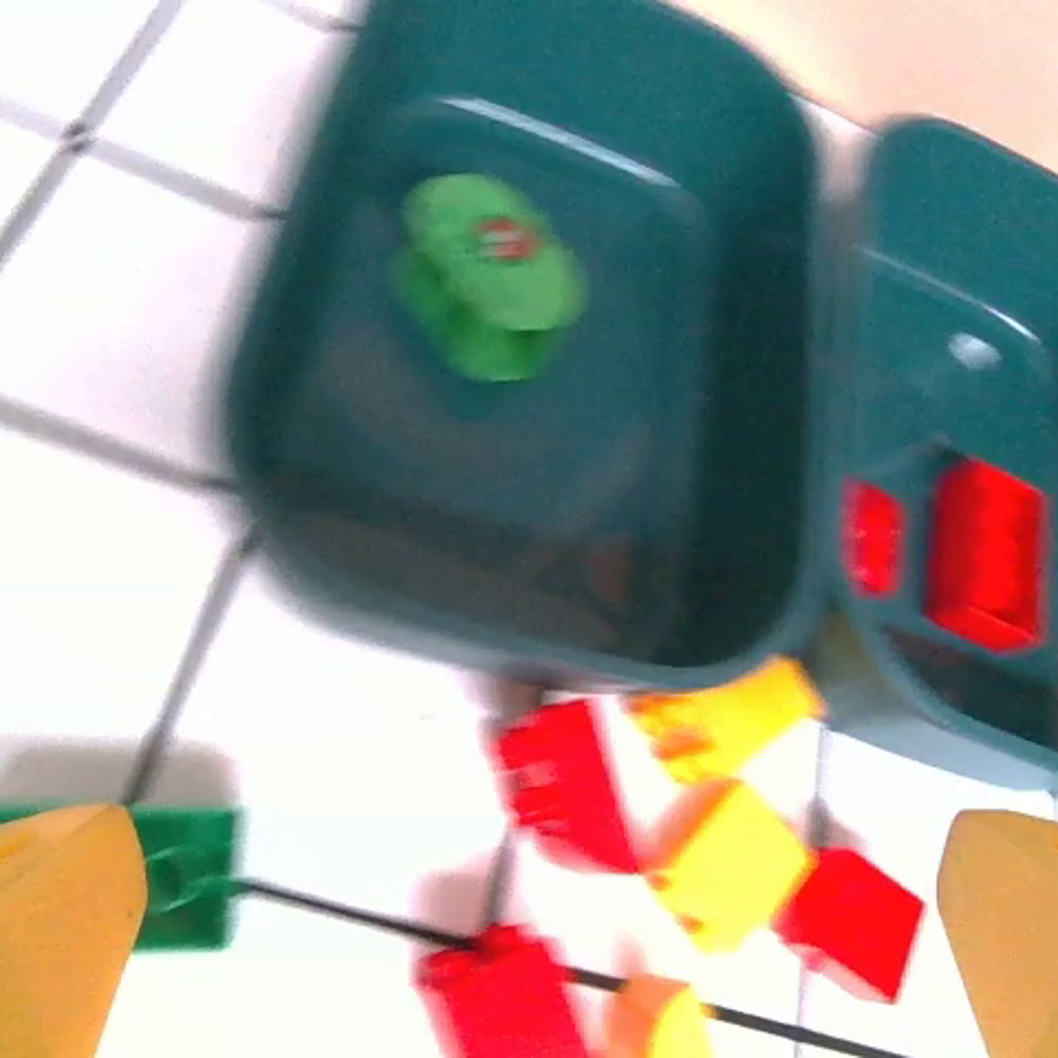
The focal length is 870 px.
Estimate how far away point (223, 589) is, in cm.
24.7
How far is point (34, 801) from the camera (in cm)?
21.3
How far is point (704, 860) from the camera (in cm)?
24.8
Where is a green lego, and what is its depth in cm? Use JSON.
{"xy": [483, 274], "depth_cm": 27.3}
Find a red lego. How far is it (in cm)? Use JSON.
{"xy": [851, 920], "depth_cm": 24.8}
